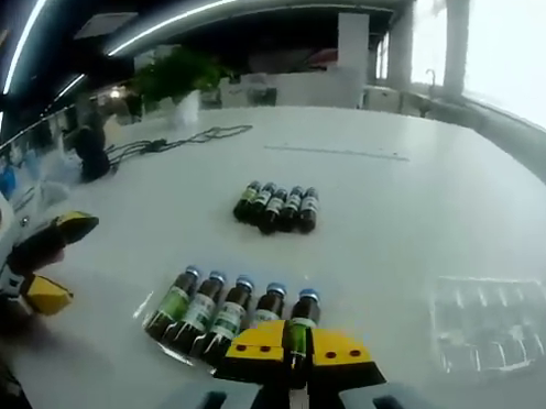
**what is the distance from camera to the potted plant near x=176, y=79 minus the distance to the white table near x=436, y=206
Options: 24.0 cm | 78.2 cm | 43.3 cm**
43.3 cm

**Check if the surface at x=198, y=316 is closer to camera than the surface at x=367, y=109.
Options: Yes | No**
Yes

**Please give distance of the potted plant near x=176, y=79 from the white table near x=436, y=206.
Options: 39.0 cm | 83.5 cm**
83.5 cm

**What distance separates the surface at x=462, y=83 from the camera?
Options: 57.4 cm | 124.9 cm | 271.8 cm | 26.4 cm**
124.9 cm

**Tell me how far into the scene the surface at x=419, y=66 sits, measured from the camera.
Options: 446.6 cm | 234.6 cm**
234.6 cm

